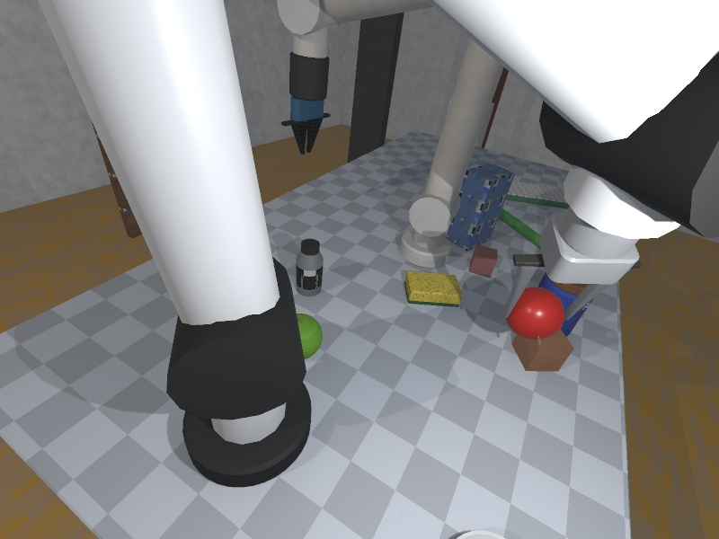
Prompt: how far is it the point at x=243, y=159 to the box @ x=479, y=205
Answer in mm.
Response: approximately 602 millimetres

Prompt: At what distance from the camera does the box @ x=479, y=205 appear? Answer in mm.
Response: approximately 729 millimetres

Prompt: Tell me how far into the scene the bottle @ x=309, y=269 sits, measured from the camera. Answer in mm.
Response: approximately 579 millimetres

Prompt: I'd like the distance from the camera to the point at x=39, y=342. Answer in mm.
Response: approximately 481 millimetres

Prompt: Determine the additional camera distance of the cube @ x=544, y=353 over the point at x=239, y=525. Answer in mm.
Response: approximately 170 millimetres

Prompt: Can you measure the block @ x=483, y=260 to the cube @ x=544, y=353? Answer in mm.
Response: approximately 234 millimetres

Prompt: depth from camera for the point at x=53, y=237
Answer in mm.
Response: approximately 1907 millimetres

